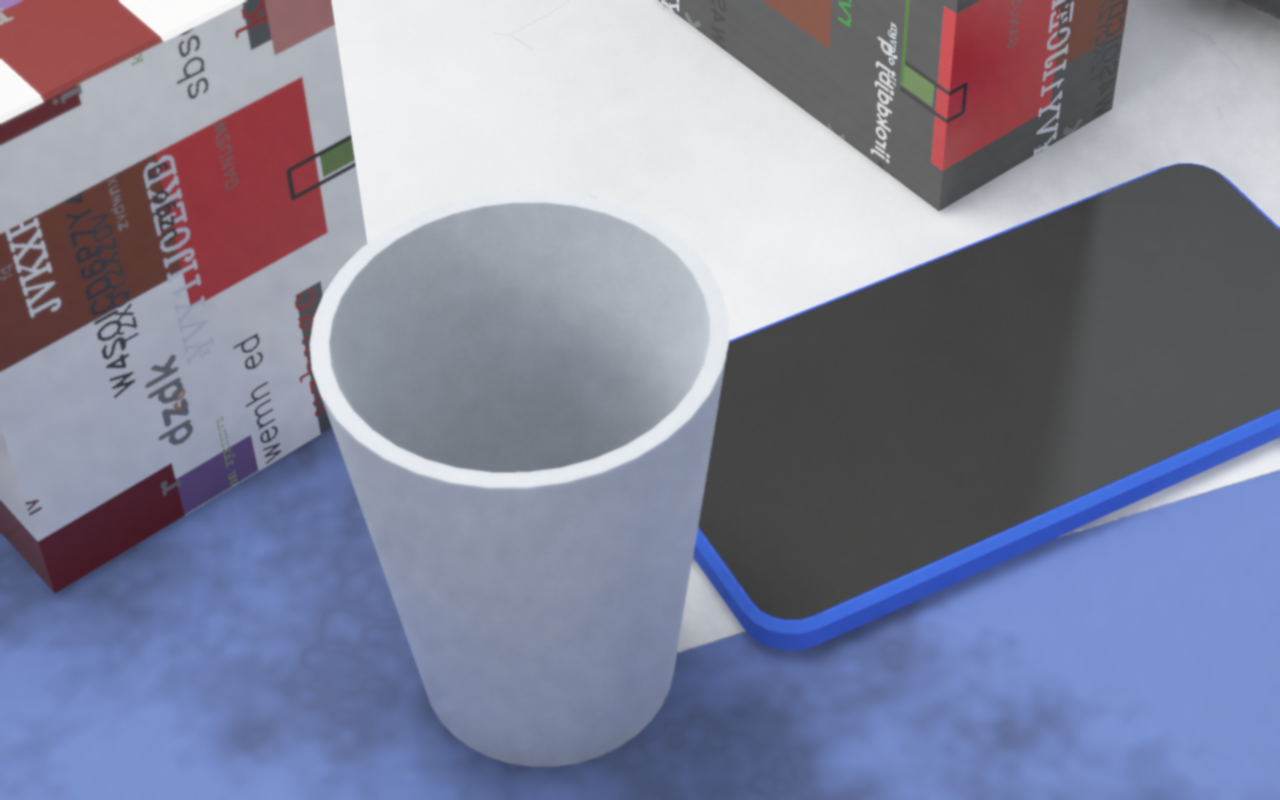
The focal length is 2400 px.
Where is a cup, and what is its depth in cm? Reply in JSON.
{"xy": [525, 387], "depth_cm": 43.6}
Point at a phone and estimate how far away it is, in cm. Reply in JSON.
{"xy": [989, 402], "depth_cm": 48.5}
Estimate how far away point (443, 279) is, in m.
0.415
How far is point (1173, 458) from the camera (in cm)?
47.4
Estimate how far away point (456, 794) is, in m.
0.434
